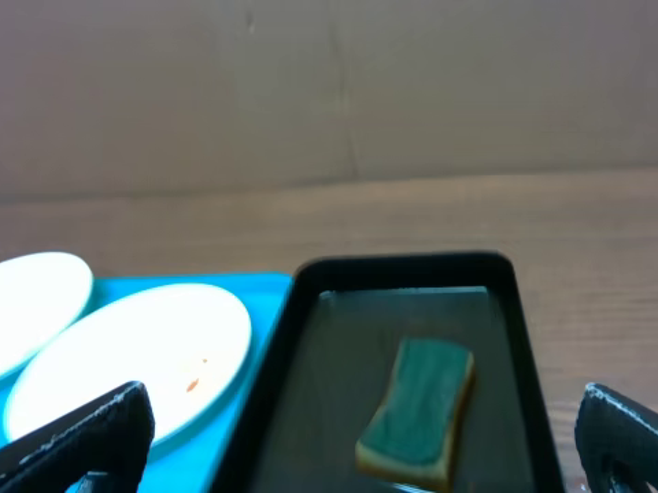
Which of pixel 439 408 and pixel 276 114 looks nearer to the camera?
pixel 439 408

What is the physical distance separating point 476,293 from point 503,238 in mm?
102

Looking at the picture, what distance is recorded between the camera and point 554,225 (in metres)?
0.461

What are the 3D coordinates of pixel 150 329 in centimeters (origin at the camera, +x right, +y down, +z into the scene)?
(-16.7, 7.8, 43.0)

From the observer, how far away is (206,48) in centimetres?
60.0

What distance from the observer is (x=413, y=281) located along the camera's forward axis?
0.399 metres

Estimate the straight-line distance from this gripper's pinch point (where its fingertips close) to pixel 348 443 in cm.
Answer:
21.9

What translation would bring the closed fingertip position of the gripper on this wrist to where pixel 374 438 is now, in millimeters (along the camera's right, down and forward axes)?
(21, 80, 167)

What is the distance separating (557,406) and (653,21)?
441 millimetres

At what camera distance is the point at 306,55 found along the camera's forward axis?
0.572 metres

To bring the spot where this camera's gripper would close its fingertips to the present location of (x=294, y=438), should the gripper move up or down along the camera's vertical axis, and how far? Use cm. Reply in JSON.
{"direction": "down", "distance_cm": 9.6}

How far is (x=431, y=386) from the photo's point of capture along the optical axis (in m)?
0.285

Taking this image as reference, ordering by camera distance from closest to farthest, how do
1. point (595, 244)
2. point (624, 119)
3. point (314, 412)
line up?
point (314, 412) < point (595, 244) < point (624, 119)

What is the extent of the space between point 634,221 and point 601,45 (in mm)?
207

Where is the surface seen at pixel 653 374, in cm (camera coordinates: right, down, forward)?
(22.3, 8.8, 28.7)

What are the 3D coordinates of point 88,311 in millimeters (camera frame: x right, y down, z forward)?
(-245, 66, 472)

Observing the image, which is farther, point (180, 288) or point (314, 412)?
point (180, 288)

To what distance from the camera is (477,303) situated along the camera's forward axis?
37.8 cm

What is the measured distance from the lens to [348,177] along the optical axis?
656mm

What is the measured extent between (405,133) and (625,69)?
27.0cm

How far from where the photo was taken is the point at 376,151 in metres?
0.622

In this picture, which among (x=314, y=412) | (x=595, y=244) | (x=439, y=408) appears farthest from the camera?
(x=595, y=244)

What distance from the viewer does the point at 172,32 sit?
0.599m

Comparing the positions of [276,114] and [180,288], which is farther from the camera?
[276,114]

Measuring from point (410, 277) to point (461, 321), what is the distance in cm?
6.0

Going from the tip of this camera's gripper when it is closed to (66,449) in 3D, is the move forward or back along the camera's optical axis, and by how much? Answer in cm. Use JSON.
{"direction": "back", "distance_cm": 2.2}

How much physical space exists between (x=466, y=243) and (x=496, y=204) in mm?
91
